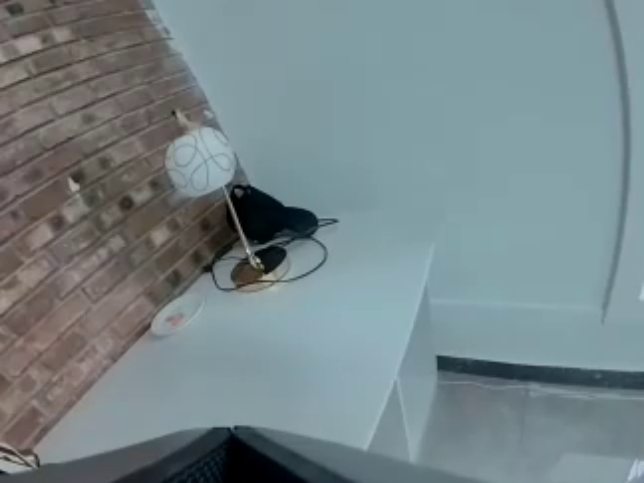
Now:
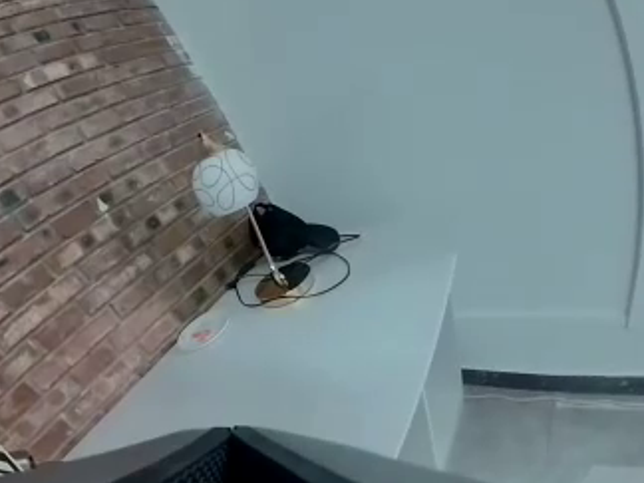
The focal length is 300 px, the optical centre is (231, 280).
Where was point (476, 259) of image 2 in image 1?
[453, 247]
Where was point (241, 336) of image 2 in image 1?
[215, 321]
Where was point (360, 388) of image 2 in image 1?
[334, 376]
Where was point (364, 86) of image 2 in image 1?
[348, 68]
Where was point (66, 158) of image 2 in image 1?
[36, 135]
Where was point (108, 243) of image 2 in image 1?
[79, 224]
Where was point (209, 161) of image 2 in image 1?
[183, 141]
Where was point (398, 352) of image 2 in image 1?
[373, 340]
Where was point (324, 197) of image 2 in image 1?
[304, 180]
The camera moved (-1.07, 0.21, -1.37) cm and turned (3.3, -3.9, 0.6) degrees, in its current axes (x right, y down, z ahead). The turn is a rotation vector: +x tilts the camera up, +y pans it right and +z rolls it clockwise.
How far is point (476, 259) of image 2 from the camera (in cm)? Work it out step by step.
Match in image 1: (453, 247)
Lens distortion: too large to triangulate
Depth ≈ 70.7 cm
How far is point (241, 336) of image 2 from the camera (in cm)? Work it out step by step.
Match in image 1: (215, 321)
Lens distortion: small
Without the rotation = (215, 321) rotated by (-3.3, 3.9, -0.6) degrees = (236, 339)
Disparity in x = 236 - 241 = -5 px, too small to triangulate
Depth ≈ 66.3 cm
